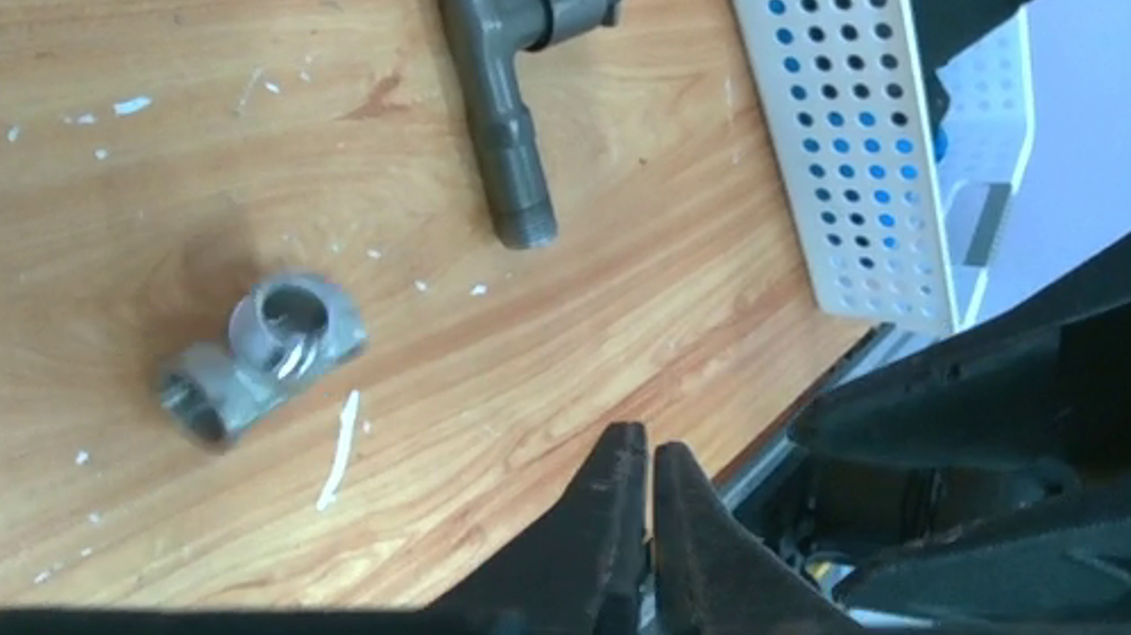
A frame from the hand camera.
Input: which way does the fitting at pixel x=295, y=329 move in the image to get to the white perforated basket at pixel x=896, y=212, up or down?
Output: up
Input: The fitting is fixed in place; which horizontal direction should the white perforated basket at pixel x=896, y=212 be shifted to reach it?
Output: left
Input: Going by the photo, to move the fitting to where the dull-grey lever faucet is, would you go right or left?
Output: right
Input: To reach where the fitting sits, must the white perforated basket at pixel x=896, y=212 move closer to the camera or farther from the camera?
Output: closer
